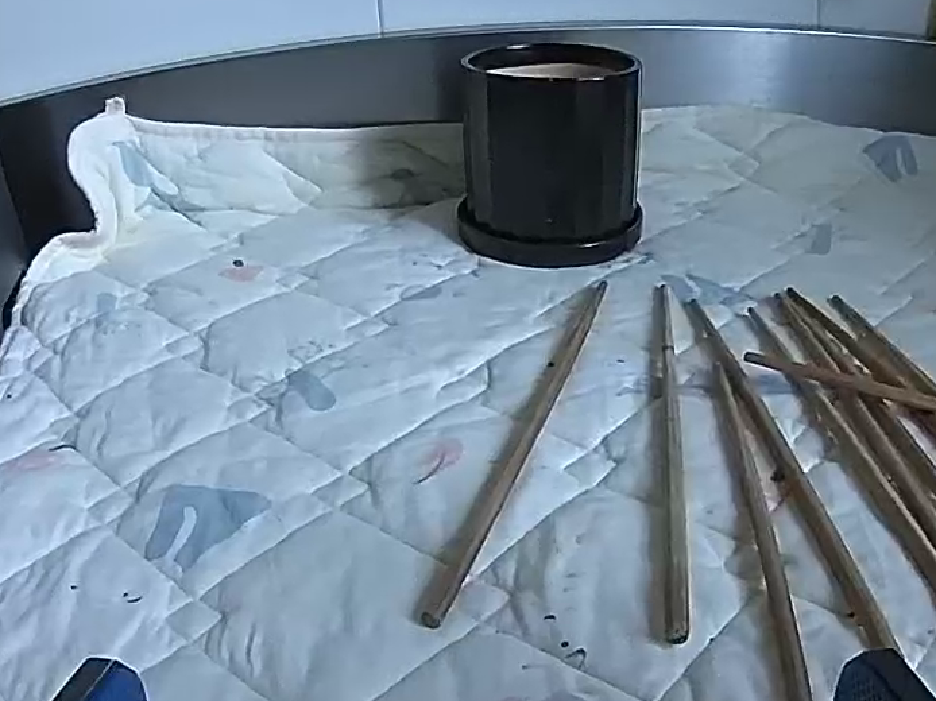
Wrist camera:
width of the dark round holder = 97 millimeters.
